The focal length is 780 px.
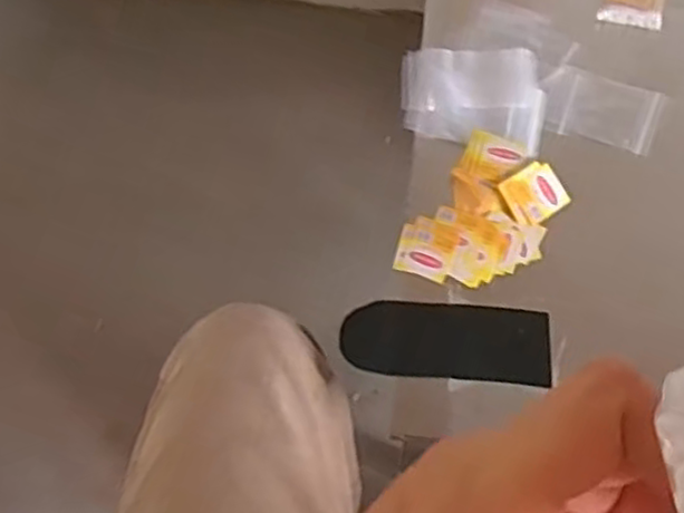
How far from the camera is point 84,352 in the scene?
1.243 metres

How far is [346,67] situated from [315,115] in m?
0.103

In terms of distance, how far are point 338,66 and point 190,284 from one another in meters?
0.447

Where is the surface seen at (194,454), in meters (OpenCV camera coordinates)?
(-0.104, 0.141, 0.558)

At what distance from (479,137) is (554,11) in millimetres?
299

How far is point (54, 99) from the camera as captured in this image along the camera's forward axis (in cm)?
176.9

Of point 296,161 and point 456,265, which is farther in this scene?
point 296,161

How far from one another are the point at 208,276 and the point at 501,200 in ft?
2.640

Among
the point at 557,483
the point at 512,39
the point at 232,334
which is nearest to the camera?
the point at 557,483

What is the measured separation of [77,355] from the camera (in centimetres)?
124.0

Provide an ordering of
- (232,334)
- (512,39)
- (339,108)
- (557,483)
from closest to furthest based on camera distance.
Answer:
(557,483), (232,334), (512,39), (339,108)

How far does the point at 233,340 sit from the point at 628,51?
452 millimetres

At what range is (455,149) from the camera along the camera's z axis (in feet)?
2.287

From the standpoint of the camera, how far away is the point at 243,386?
593 mm

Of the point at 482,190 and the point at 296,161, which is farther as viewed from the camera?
the point at 296,161

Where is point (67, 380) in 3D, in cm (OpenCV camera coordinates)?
(-43.0, 19.5, 124.2)

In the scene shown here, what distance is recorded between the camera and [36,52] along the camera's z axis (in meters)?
1.689

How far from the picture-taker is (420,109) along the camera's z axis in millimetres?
695

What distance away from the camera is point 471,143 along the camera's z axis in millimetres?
679

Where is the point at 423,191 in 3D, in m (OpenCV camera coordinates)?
(0.073, -0.059, 0.700)

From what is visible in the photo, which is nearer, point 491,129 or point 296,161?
point 491,129

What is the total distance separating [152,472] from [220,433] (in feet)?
0.174

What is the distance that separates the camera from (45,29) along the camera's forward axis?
166.9 cm
